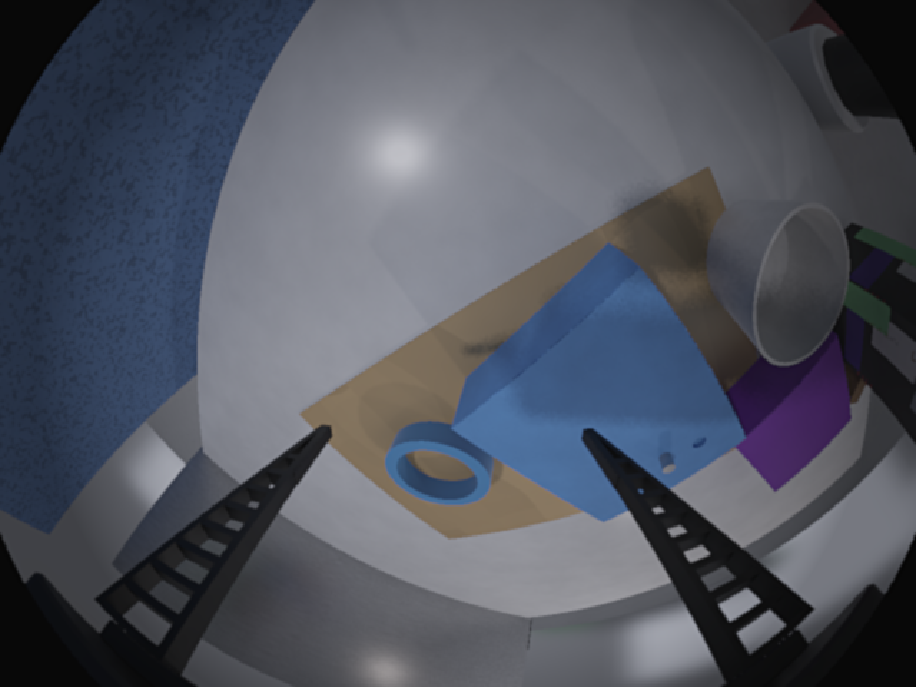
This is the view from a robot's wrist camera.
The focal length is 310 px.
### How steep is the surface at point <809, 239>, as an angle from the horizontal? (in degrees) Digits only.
83

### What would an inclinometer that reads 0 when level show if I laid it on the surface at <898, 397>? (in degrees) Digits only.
90

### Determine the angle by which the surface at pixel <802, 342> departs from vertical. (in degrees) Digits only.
5

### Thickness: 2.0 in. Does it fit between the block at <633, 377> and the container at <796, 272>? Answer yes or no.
No

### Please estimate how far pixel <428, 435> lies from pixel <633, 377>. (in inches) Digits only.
6.4

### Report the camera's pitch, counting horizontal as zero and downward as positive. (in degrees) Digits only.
58

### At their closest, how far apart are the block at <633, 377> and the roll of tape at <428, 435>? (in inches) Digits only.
1.6

